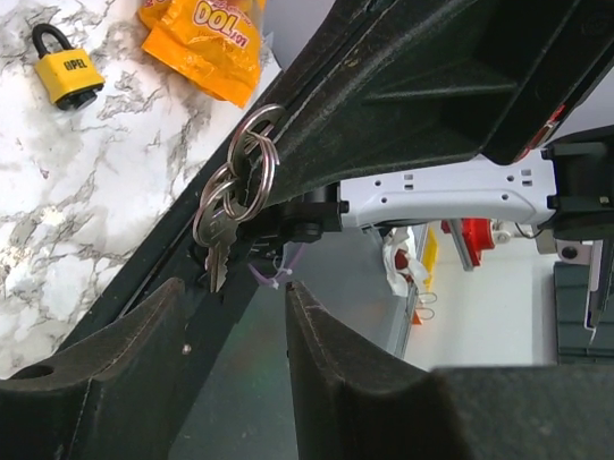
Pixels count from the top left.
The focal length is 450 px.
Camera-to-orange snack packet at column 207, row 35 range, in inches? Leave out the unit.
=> 18.2
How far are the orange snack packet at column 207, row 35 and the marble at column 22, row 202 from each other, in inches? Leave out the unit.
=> 9.9
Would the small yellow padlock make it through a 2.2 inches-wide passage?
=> yes
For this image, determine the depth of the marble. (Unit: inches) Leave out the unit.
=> 13.8
